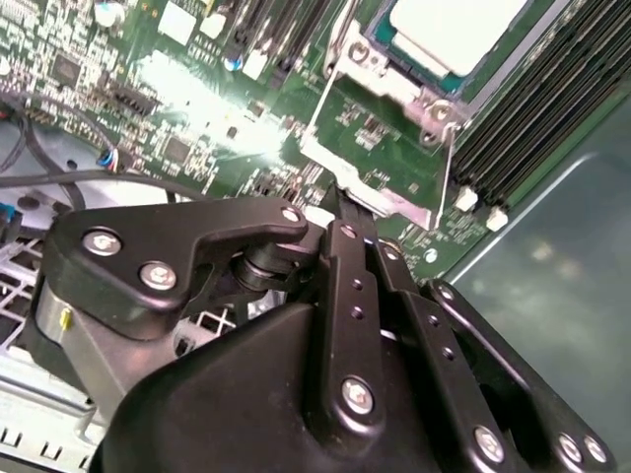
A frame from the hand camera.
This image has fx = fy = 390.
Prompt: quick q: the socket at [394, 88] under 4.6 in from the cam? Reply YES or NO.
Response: NO

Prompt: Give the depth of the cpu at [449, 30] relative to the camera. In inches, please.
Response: Somewhere near 6.2 in.

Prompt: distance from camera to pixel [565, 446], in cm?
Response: About 7.8 cm.

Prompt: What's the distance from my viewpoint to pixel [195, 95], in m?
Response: About 0.182 m.

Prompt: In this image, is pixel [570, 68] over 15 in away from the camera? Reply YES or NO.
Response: NO

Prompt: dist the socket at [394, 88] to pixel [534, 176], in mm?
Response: approx 88 mm

